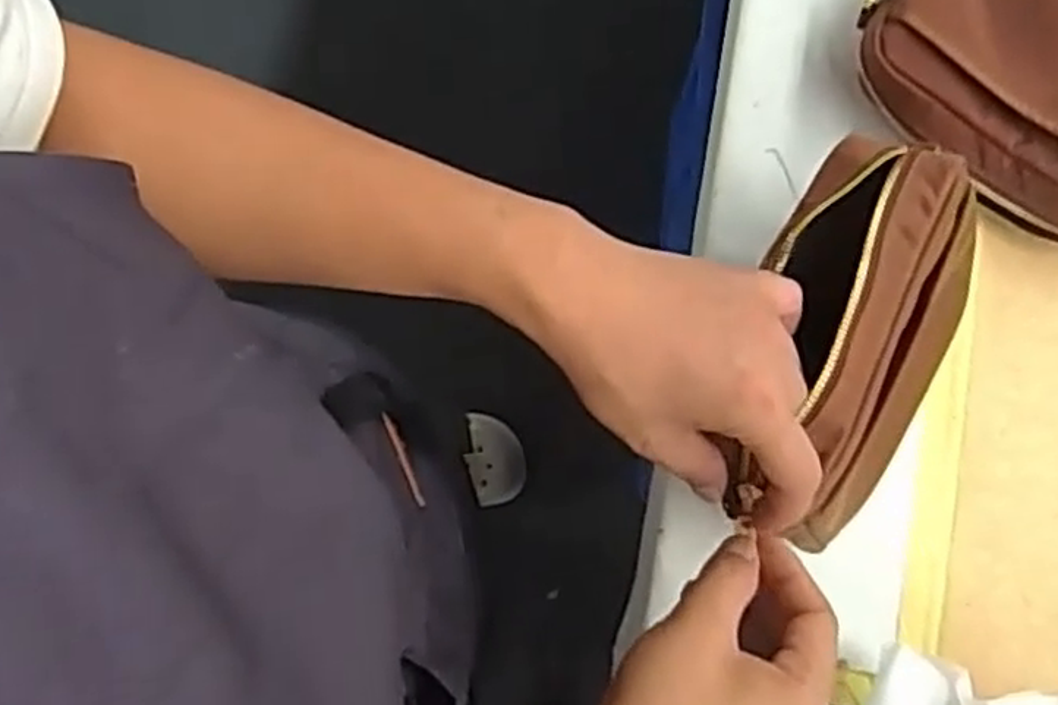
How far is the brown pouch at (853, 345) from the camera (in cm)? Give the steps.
Edges: (919, 144), (742, 522)
Real size ≈ 19.7 cm
Size in the image = √((919 − 742)² + (522 − 144)²) = 417 px
Focal length ≈ 1010 px
Distance = focal length × real size ÷ size in the image = 1010 × 19.7 ÷ 417 = 47.7 cm
